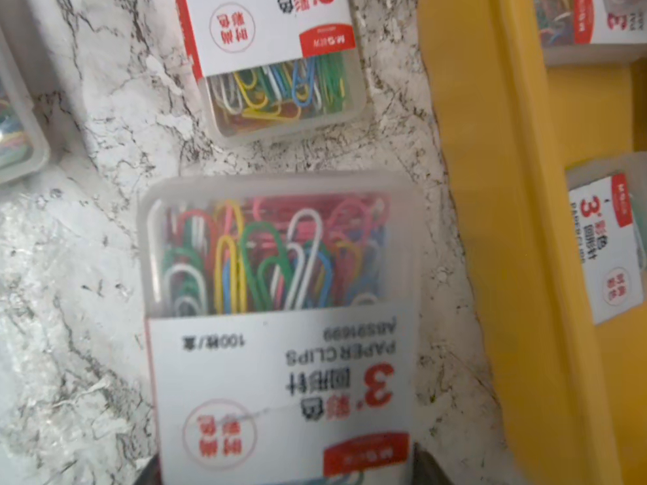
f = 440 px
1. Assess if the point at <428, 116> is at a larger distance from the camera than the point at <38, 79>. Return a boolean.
True
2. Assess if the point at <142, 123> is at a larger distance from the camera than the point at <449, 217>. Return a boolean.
False
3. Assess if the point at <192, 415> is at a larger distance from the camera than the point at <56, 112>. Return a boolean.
False
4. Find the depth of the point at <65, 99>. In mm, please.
139mm
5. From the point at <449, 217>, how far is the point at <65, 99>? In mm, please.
145mm
